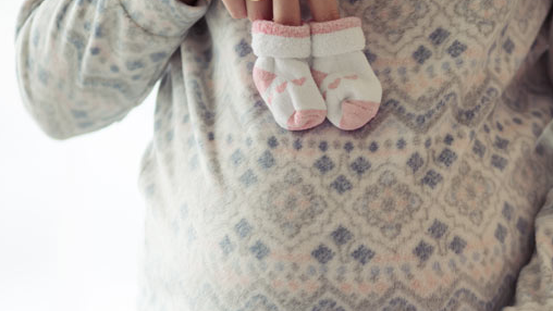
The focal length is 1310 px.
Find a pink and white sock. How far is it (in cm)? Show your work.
Pixel: (344, 72)
Edges: (330, 20), (358, 127)
Span in pixels = √((358 - 330)² + (127 - 20)²) = 111 px
Real span ≈ 7.5 cm
Depth = focal length · real span / span in pixels = 1310 · 7.5 / 111 = 88.5 cm
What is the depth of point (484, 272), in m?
0.919
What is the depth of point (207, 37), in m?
0.972
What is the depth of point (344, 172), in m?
0.887
